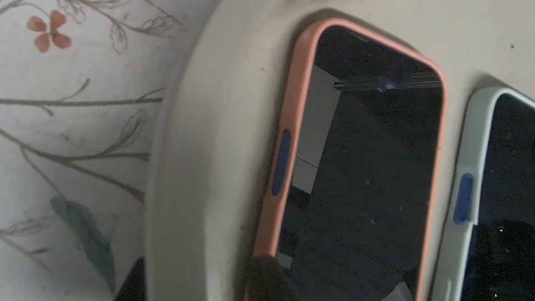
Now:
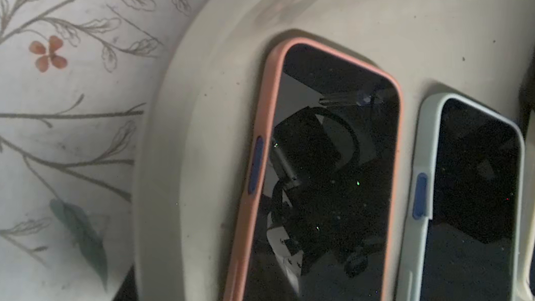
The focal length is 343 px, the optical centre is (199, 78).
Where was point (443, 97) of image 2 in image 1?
[495, 92]
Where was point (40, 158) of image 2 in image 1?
[40, 150]
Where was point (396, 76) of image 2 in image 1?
[440, 64]
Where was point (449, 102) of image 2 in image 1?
[501, 98]
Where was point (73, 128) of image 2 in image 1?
[77, 116]
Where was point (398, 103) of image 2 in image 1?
[442, 95]
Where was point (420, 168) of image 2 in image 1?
[465, 169]
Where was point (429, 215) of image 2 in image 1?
[474, 220]
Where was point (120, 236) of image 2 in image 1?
[130, 238]
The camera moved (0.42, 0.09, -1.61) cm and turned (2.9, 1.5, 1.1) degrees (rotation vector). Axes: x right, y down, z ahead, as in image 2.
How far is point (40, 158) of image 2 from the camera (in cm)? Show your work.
Same point in image 1: (40, 150)
Lens distortion: small
Corrected for the turn = (40, 150) rotated by (-2.9, -1.5, -1.1) degrees = (29, 173)
Disparity in y = 173 - 158 = 15 px
Pixels from centre = 173 - 78 = 95 px
Depth = (focal length · move down - pixels from centre · move ahead) / disparity = (343 · 0.09 - 95 · (-1.61)) / 15 = (30.87 - (-152.95)) / 15 = 183.82 / 15 = 12.3 cm
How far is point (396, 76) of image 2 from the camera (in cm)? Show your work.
Same point in image 1: (440, 64)
Lens distortion: small
Corrected for the turn = (440, 64) rotated by (-2.9, -1.5, -1.1) degrees = (426, 77)
Disparity in x = 426 - 396 = 30 px
Pixels from centre = 426 - 199 = 227 px
Depth = (focal length · move right - pixels from centre · move ahead) / disparity = (343 · 0.42 - 227 · (-1.61)) / 30 = (144.06 - (-365.47)) / 30 = 509.53 / 30 = 17.0 cm
